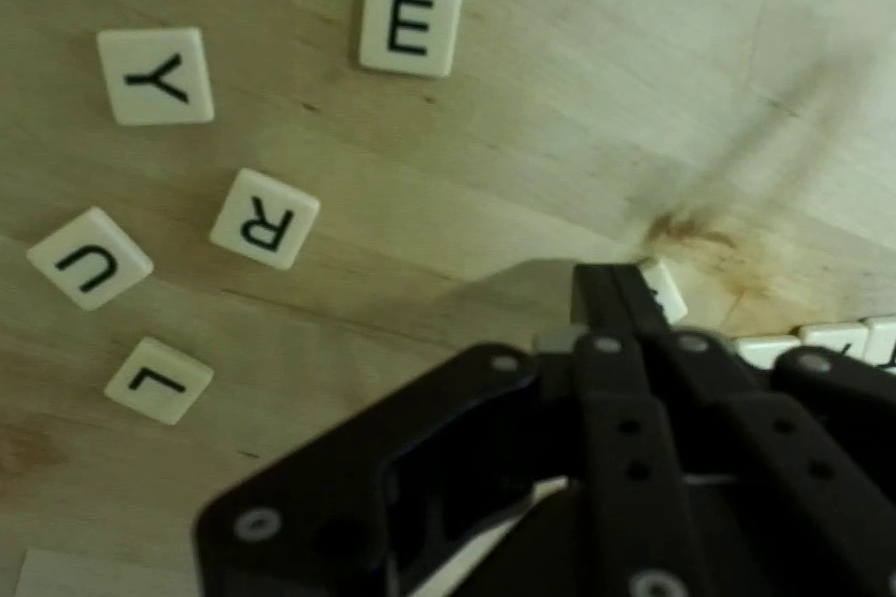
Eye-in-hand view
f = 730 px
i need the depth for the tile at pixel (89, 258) 159 mm
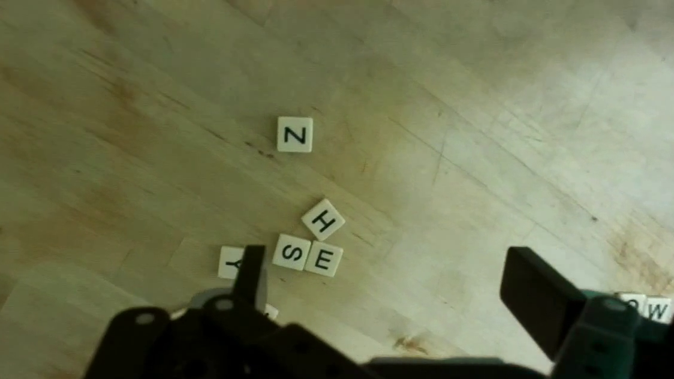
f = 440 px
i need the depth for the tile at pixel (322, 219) 251 mm
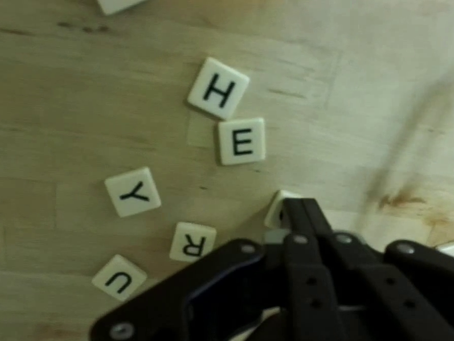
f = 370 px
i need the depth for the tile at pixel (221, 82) 144 mm
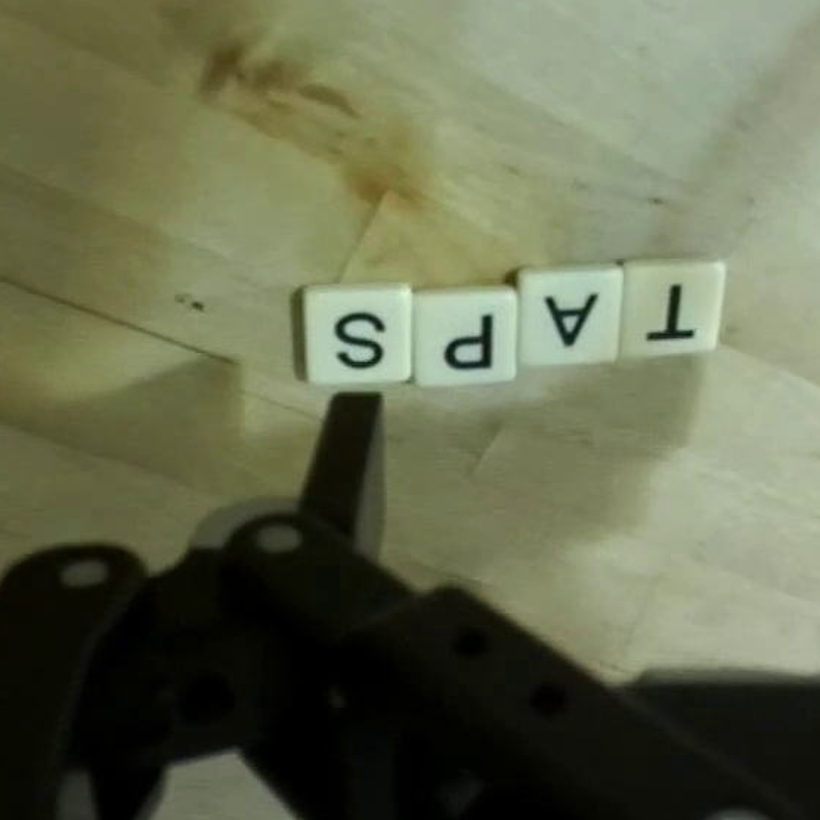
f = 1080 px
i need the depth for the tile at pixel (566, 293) 192 mm
